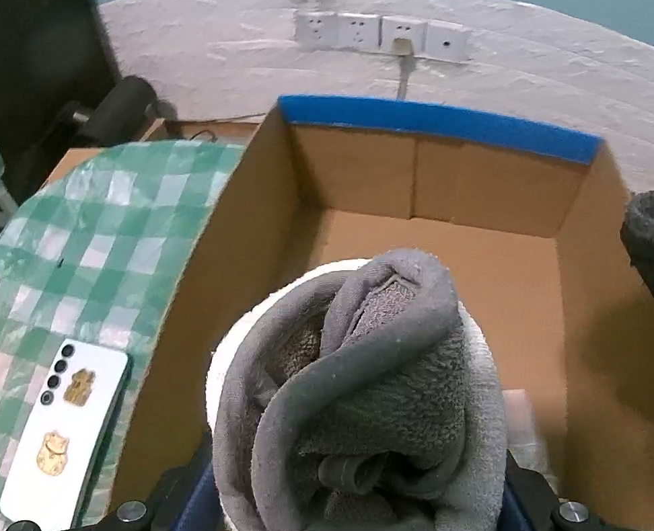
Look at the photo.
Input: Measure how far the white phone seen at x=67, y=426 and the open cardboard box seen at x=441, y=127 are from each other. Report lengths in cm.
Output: About 33.6 cm.
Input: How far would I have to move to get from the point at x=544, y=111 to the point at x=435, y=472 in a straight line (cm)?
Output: About 86.9 cm.
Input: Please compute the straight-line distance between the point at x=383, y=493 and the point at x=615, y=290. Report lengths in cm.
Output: About 19.2 cm.
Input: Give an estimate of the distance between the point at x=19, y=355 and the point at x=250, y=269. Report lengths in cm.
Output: About 24.0 cm.
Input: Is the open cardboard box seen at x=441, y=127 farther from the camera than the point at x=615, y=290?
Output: Yes.
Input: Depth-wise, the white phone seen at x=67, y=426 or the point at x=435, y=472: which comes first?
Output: The point at x=435, y=472.
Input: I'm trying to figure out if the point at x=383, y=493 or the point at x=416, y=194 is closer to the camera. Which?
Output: The point at x=383, y=493.
